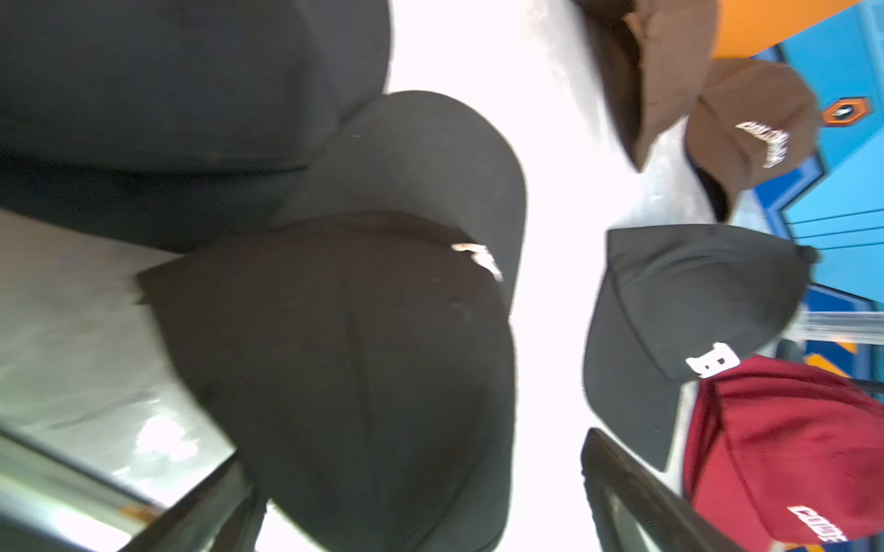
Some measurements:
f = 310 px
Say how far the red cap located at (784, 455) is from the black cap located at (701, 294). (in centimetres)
19 cm

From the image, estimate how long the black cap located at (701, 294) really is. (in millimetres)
205 mm

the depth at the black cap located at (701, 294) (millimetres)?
279 mm

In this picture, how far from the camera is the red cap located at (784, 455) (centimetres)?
31 cm

